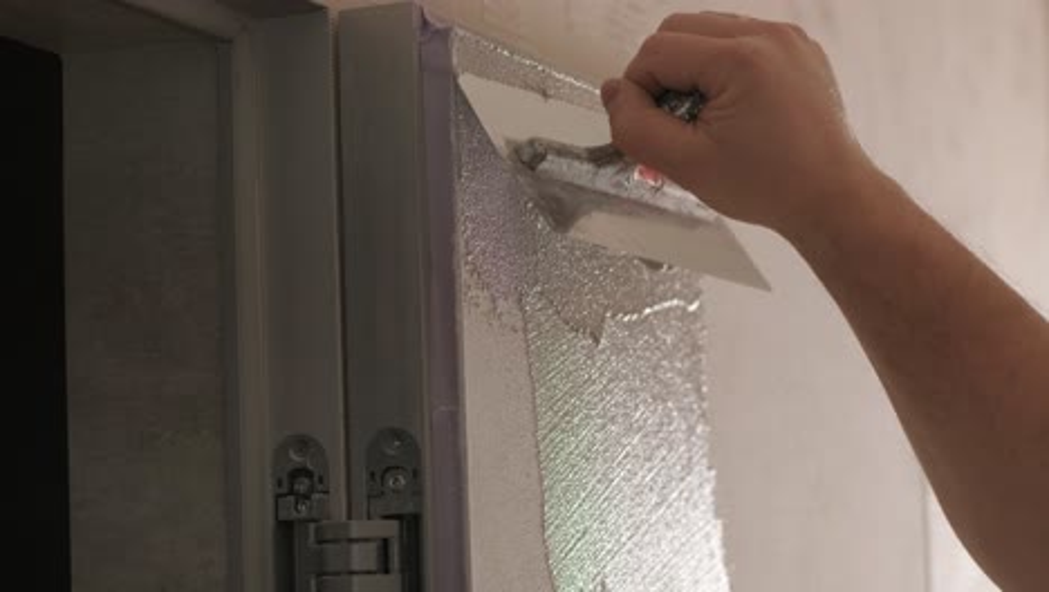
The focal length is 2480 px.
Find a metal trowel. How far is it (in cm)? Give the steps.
Pixel: (606, 182)
Edges: (460, 86), (769, 288)
Apparent span = sqrt((769 - 460)^2 + (288 - 86)^2) = 369 px
Actual span ≈ 20.0 cm
Distance from the camera = focal length * actual span / apparent span = 2480 * 20.0 / 369 = 134.4 cm
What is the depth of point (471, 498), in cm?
124.8
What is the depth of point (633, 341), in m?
1.437
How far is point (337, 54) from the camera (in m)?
1.256
